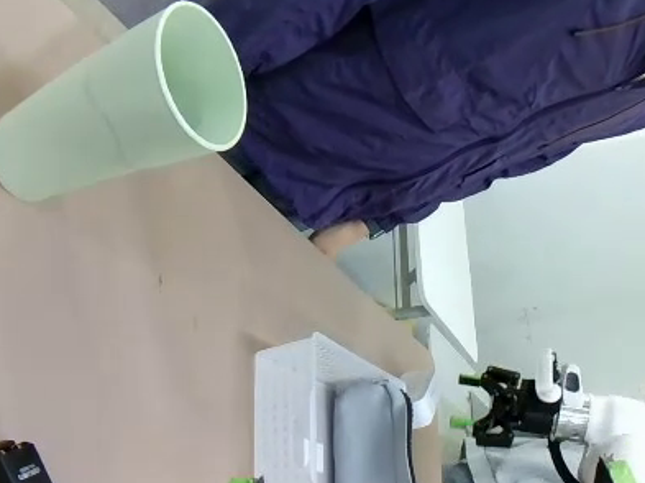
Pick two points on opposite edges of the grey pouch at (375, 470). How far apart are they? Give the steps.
Physical span ~ 9.7 cm
Endpoints: (334, 473), (413, 469)
Apparent span = sqrt((413 - 334)**2 + (473 - 469)**2) = 79 px
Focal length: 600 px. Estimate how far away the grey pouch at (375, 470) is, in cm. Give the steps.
Distance from the camera = focal length * physical span / apparent span = 600 * 9.7 / 79 = 73.7 cm
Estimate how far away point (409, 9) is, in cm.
55.9
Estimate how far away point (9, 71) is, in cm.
33.6
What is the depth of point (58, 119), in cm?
29.0
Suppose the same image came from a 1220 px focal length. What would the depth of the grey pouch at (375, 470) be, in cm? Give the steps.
Distance from the camera = focal length * physical span / apparent span = 1220 * 9.7 / 79 = 149.8 cm
